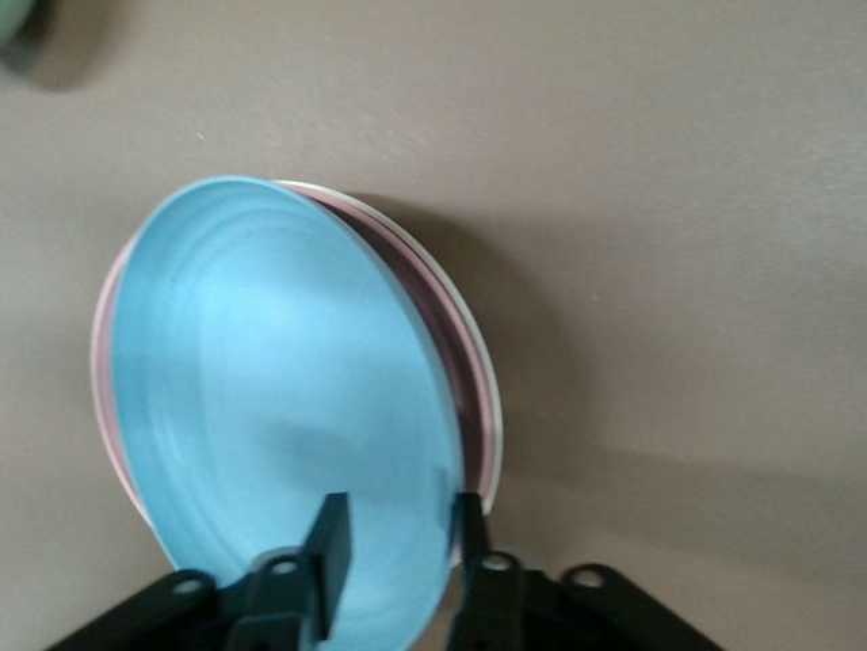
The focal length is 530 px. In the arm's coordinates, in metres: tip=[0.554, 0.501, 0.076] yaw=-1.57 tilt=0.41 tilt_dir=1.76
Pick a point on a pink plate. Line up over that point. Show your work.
Pink plate: pixel (454, 366)
Spot straight below the gripper: (436, 479)
Error right in the image ≈ 0.004 m
Error up in the image ≈ 0.041 m
Image right, in the arm's axes = (cos(yaw), sin(yaw)) = (cos(-1.57), sin(-1.57)) = (0.001, -1.000)
Image up, in the arm's axes = (-sin(yaw), cos(yaw)) = (1.000, 0.001)
Move = error right * image right + error up * image up = 0.004 * (0.001, -1.000) + 0.041 * (1.000, 0.001) = (0.041, -0.004) m
Goal = tip + move = (0.554, 0.501) + (0.041, -0.004) = (0.595, 0.497) m
Length of the move = sqrt(0.041^2 + (-0.004)^2) = 0.041 m
Lined up before moving (within 0.02 m)? 0.041 >= 0.02, so no
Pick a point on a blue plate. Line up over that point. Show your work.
Blue plate: pixel (271, 407)
Spot straight below the gripper: (436, 479)
Error right in the image ≈ -0.077 m
Error up in the image ≈ 0.016 m
Image right, in the arm's axes = (cos(yaw), sin(yaw)) = (cos(-1.57), sin(-1.57)) = (0.001, -1.000)
Image up, in the arm's axes = (-sin(yaw), cos(yaw)) = (1.000, 0.001)
Move = error right * image right + error up * image up = -0.077 * (0.001, -1.000) + 0.016 * (1.000, 0.001) = (0.016, 0.077) m
Goal = tip + move = (0.554, 0.501) + (0.016, 0.077) = (0.570, 0.578) m
Length of the move = sqrt(0.016^2 + 0.077^2) = 0.079 m
Lined up before moving (within 0.02 m)? 0.079 >= 0.02, so no
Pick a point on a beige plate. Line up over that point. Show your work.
Beige plate: pixel (480, 380)
Spot straight below the gripper: (436, 479)
Error right in the image ≈ 0.013 m
Error up in the image ≈ 0.036 m
Image right, in the arm's axes = (cos(yaw), sin(yaw)) = (cos(-1.57), sin(-1.57)) = (0.001, -1.000)
Image up, in the arm's axes = (-sin(yaw), cos(yaw)) = (1.000, 0.001)
Move = error right * image right + error up * image up = 0.013 * (0.001, -1.000) + 0.036 * (1.000, 0.001) = (0.036, -0.013) m
Goal = tip + move = (0.554, 0.501) + (0.036, -0.013) = (0.590, 0.488) m
Length of the move = sqrt(0.036^2 + (-0.013)^2) = 0.038 m
Lined up before moving (within 0.02 m)? 0.038 >= 0.02, so no
